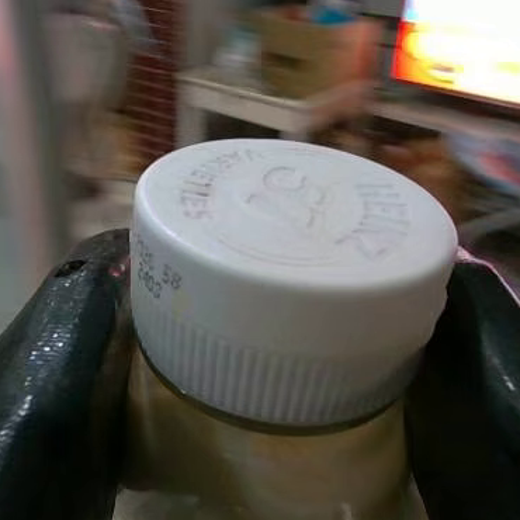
Prompt: I need the width of the white ribbed cap @ (293,262). Report lengths in cm.
Response: Around 3.5 centimetres

Prompt: Need depth of the white ribbed cap @ (293,262) from the camera. Report lengths in cm.
Response: Around 5.8 centimetres

